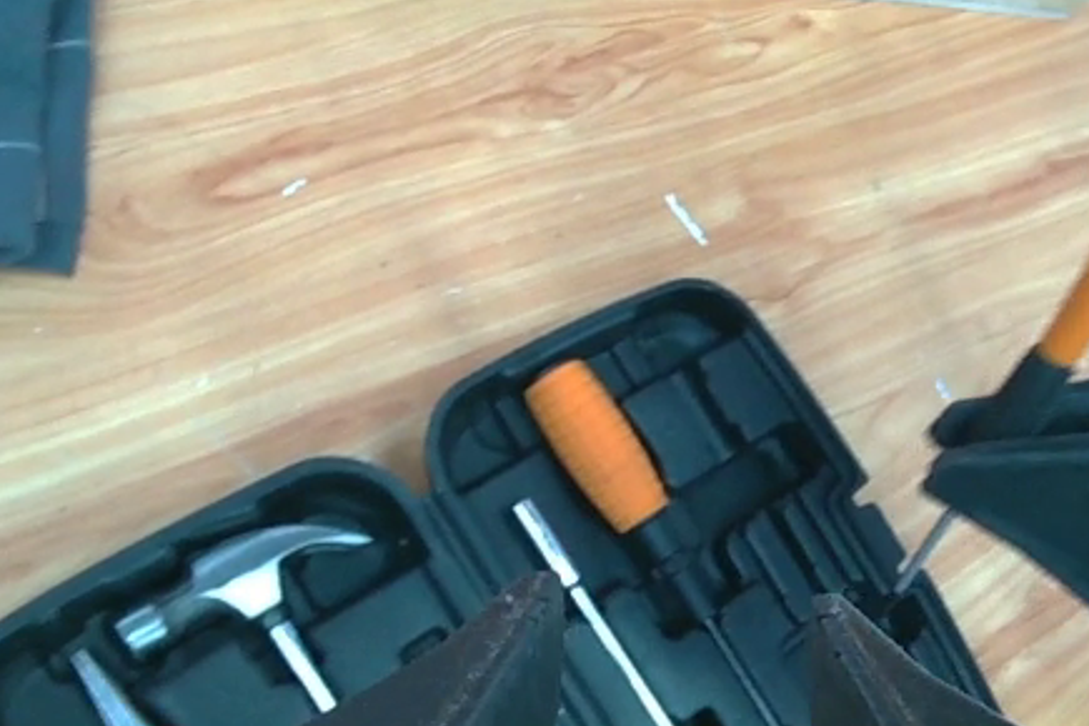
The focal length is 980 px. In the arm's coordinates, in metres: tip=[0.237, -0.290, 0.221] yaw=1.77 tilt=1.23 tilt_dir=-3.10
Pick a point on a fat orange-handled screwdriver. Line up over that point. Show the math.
Fat orange-handled screwdriver: pixel (599, 444)
Going straight down, the gripper lands at: (438, 712)
Error right in the picture ≈ 0.039 m
Error up in the picture ≈ 0.091 m
Picture right, in the arm's axes = (cos(yaw), sin(yaw)) = (cos(1.77), sin(1.77)) = (-0.198, 0.980)
Picture up, in the arm's axes = (-sin(yaw), cos(yaw)) = (-0.980, -0.198)
Move = error right × picture right + error up × picture up = 0.039 × (-0.198, 0.980) + 0.091 × (-0.980, -0.198) = (-0.097, 0.020) m
Target = tip + move = (0.237, -0.290) + (-0.097, 0.020) = (0.140, -0.270) m
Distance to move = √((-0.097)² + 0.020²) = 0.099 m
Already lined up (within 0.02 m)? 0.099 ≥ 0.02, so no
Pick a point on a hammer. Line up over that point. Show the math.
Hammer: pixel (249, 582)
Going straight down, the gripper lands at: (438, 712)
Error right in the picture ≈ -0.065 m
Error up in the picture ≈ 0.031 m
Picture right, in the arm's axes = (cos(yaw), sin(yaw)) = (cos(1.77), sin(1.77)) = (-0.198, 0.980)
Picture up, in the arm's axes = (-sin(yaw), cos(yaw)) = (-0.980, -0.198)
Move = error right × picture right + error up × picture up = -0.065 × (-0.198, 0.980) + 0.031 × (-0.980, -0.198) = (-0.018, -0.070) m
Target = tip + move = (0.237, -0.290) + (-0.018, -0.070) = (0.219, -0.360) m
Distance to move = √((-0.018)² + (-0.070)²) = 0.072 m
Already lined up (within 0.02 m)? 0.072 ≥ 0.02, so no
